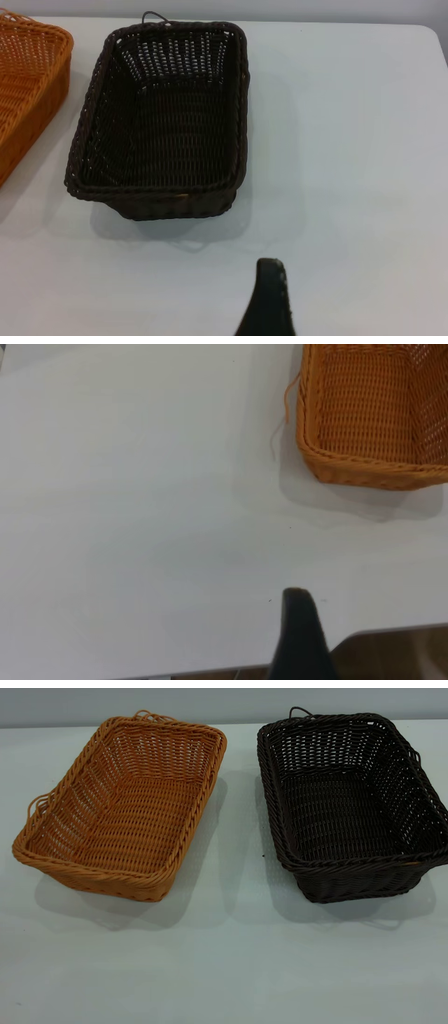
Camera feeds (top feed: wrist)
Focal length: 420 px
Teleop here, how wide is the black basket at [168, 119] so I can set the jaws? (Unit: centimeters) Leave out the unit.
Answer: 19.9
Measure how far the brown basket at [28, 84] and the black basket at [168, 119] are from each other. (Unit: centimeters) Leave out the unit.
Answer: 24.0
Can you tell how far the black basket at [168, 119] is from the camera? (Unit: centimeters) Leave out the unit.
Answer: 61.2
